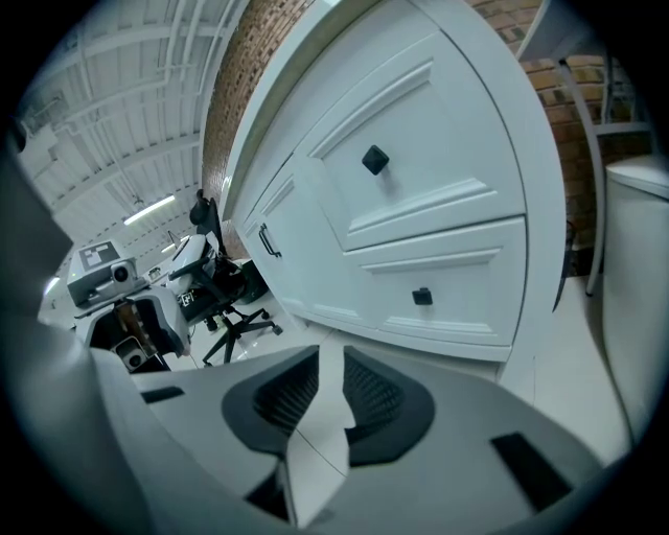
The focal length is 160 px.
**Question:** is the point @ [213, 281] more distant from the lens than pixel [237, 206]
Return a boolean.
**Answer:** true

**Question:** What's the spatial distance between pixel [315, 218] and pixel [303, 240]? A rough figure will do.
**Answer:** 86 mm

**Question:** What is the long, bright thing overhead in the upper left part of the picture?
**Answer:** It is a ceiling light.

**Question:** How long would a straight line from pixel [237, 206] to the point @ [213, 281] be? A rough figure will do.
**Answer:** 469 mm

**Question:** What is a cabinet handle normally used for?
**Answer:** Pulling a door or drawer open

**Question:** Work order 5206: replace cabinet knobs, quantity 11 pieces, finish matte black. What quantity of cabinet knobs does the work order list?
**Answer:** 11 pieces

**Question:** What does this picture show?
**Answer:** A fisheye view past a gripper's jaws shows a white cabinet in a room with brick walls, with a dark wheeled base and some white and black equipment off to the left.

